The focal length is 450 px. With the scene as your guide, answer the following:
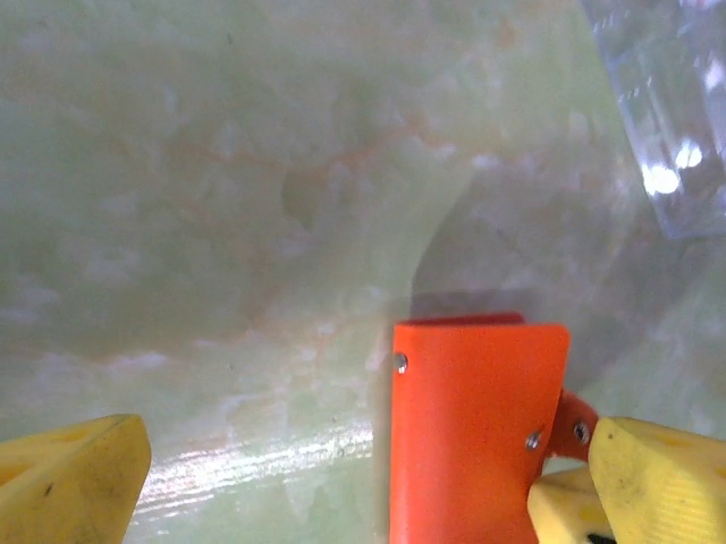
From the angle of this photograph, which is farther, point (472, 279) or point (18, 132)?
point (472, 279)

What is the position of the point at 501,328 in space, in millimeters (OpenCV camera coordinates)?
(53, 21, 169)

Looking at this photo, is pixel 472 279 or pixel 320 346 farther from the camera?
pixel 472 279

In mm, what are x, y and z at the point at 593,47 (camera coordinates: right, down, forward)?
(112, -109, 214)

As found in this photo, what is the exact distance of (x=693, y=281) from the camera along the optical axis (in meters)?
0.254

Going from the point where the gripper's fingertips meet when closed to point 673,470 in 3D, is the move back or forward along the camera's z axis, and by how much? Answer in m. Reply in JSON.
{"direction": "back", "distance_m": 0.025}

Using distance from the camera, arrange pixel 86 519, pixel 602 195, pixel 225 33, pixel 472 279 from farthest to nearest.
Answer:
pixel 602 195 > pixel 472 279 > pixel 225 33 > pixel 86 519

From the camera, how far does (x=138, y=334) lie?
138 millimetres

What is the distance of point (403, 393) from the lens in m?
0.165

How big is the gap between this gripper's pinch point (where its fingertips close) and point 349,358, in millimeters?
73

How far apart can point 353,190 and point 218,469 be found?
0.108 m

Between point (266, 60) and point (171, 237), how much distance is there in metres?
0.068

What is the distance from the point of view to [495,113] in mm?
191

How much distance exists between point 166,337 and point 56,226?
0.045 metres

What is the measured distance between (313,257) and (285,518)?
0.311ft

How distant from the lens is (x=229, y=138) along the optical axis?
147 mm

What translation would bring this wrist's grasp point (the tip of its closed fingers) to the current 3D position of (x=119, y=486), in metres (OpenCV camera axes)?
(-0.048, 0.012, -0.010)

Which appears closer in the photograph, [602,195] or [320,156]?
[320,156]

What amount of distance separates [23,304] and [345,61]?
5.12 inches

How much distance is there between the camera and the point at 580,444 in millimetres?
185

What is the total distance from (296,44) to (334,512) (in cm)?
17.2

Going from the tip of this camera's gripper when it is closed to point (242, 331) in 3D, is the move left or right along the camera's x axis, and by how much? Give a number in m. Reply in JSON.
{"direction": "left", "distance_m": 0.042}

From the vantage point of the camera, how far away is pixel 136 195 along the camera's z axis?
5.37 inches

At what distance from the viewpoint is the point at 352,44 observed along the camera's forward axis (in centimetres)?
16.3

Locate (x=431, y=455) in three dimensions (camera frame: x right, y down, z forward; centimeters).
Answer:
(2.5, 6.8, 16.5)

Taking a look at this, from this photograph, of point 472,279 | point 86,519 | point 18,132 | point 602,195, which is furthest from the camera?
point 602,195

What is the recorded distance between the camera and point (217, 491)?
150 mm
